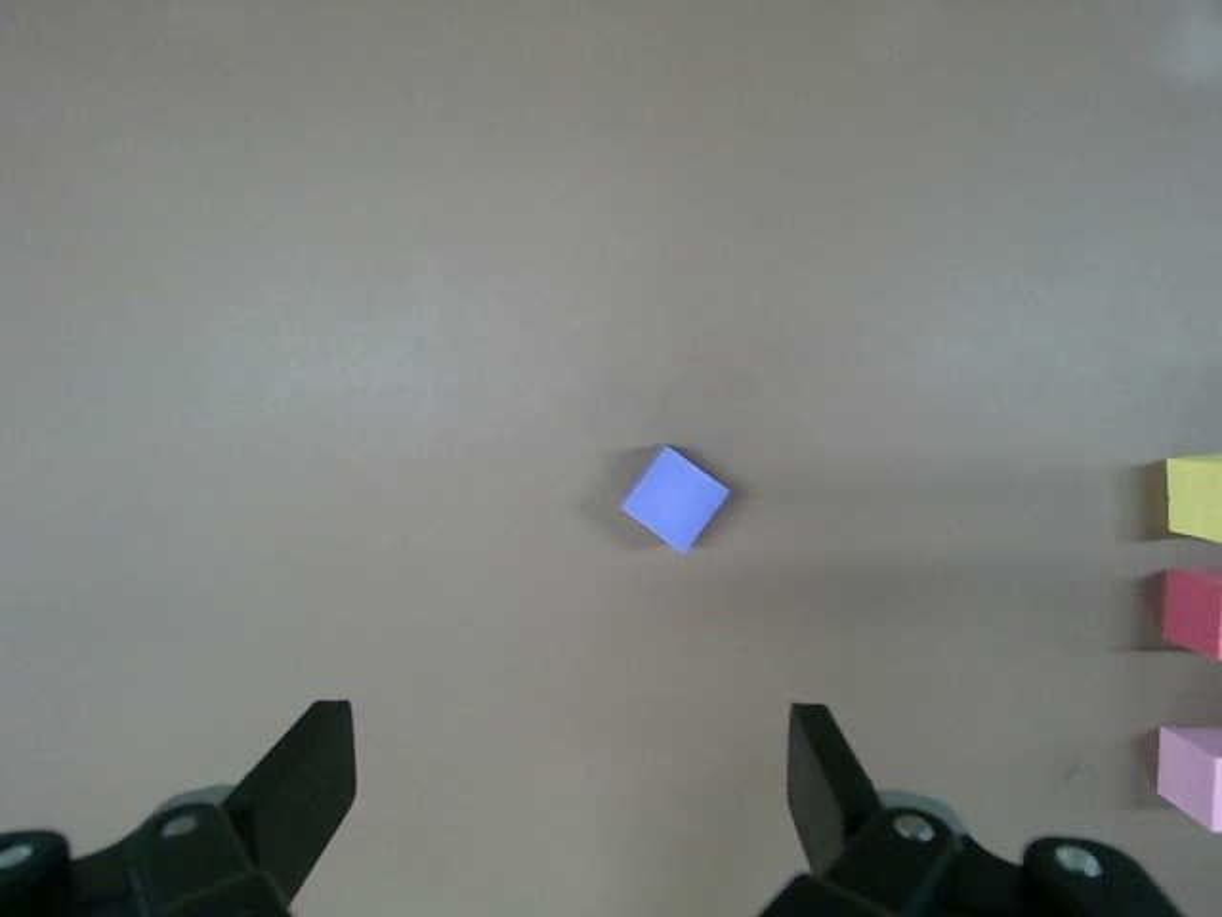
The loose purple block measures 66mm across.
